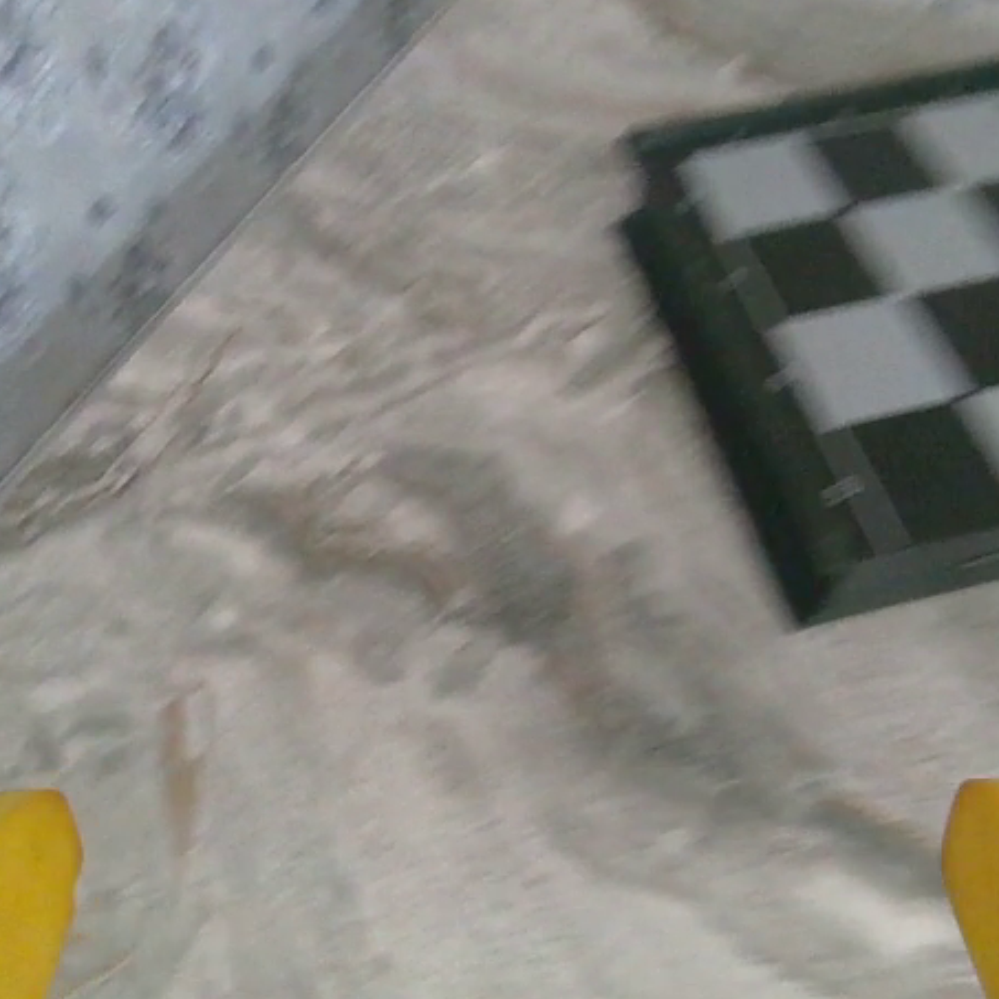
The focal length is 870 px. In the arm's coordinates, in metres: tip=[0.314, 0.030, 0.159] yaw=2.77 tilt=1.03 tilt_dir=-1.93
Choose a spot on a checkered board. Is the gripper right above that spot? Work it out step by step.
Checkered board: at (920, 283)
Spot straight below the gripper: (524, 973)
Error right in the image ~ 0.125 m
Error up in the image ~ 0.182 m
Image right, in the arm's axes = (cos(yaw), sin(yaw)) = (cos(2.77), sin(2.77)) = (-0.932, 0.363)
Image up, in the arm's axes = (-sin(yaw), cos(yaw)) = (-0.363, -0.932)
Move = error right * image right + error up * image up = 0.125 * (-0.932, 0.363) + 0.182 * (-0.363, -0.932) = (-0.183, -0.124) m
New position = tip + move = (0.314, 0.030) + (-0.183, -0.124) = (0.131, -0.094) m
Distance to move = sqrt((-0.183)**2 + (-0.124)**2) = 0.221 m
Lined up (within 0.02 m)? 0.221 >= 0.02, so no
